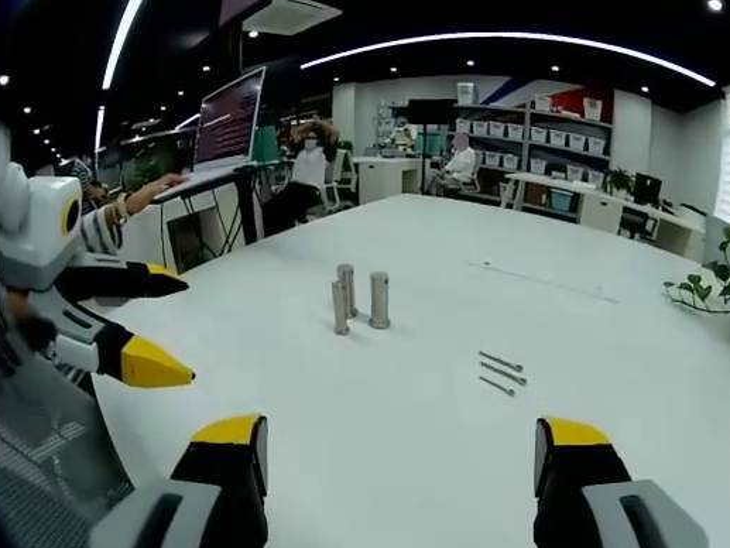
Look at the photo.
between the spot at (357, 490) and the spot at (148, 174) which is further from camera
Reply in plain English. The spot at (148, 174) is farther.
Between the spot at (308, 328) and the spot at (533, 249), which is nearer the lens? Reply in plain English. Closer: the spot at (308, 328)
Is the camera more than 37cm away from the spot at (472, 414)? No.
